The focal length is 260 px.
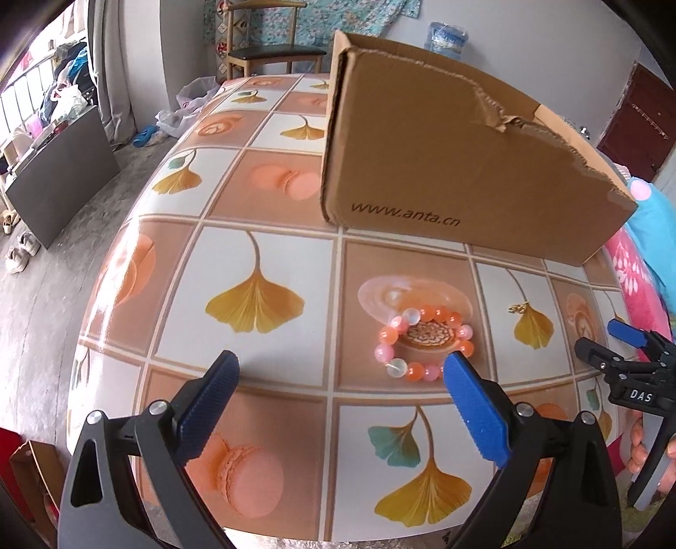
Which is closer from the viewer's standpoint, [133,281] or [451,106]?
[451,106]

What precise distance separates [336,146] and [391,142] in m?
0.027

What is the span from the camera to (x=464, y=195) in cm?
13.6

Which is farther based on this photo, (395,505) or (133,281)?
(133,281)

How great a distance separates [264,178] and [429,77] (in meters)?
0.143

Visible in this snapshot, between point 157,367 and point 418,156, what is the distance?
170mm

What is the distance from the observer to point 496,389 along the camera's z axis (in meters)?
0.075

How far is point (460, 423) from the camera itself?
0.111 metres

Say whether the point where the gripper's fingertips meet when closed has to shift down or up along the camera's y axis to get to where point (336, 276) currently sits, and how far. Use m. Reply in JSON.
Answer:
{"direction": "up", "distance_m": 0.039}

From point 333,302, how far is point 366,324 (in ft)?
0.068

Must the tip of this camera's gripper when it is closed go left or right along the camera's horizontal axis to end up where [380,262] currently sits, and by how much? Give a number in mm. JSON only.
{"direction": "right", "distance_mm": 26}

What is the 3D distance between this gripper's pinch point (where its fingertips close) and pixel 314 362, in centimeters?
1.5

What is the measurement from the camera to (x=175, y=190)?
167 mm

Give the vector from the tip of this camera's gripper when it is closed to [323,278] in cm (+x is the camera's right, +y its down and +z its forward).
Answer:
(-0.8, -3.8, 1.5)

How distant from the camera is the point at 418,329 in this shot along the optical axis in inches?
5.37

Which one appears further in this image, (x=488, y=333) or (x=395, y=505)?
(x=488, y=333)

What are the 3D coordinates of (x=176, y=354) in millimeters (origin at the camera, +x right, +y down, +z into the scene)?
(-81, 35, 110)

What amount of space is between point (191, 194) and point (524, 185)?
0.757 ft

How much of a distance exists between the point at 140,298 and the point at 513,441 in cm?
18.3

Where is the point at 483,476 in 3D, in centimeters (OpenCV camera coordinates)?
(7.9, 10.4, 9.5)

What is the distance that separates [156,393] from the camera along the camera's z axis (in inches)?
3.82

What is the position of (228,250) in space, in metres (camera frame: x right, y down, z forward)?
(-0.065, -0.020, 0.146)

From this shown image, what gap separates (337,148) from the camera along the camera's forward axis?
0.115 meters

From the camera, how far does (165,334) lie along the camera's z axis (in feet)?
0.372

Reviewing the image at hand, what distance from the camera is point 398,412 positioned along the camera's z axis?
4.42 inches
